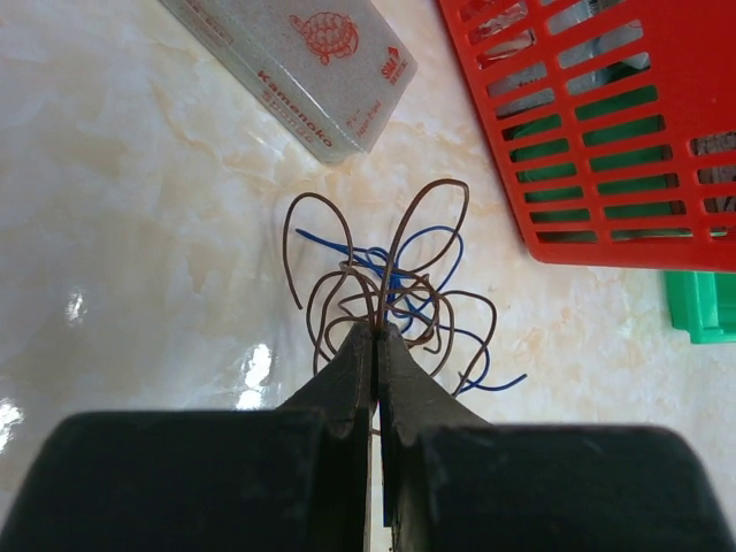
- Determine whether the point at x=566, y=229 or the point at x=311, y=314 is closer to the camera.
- the point at x=311, y=314
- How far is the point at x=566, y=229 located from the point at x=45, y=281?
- about 267 millimetres
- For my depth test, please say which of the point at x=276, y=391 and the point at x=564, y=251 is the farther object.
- the point at x=564, y=251
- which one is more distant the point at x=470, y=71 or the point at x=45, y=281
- the point at x=470, y=71
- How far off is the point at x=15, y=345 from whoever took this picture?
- about 147 millimetres
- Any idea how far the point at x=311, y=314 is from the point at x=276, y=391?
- about 39 millimetres
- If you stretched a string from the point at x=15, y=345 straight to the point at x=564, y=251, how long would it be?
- about 284 millimetres
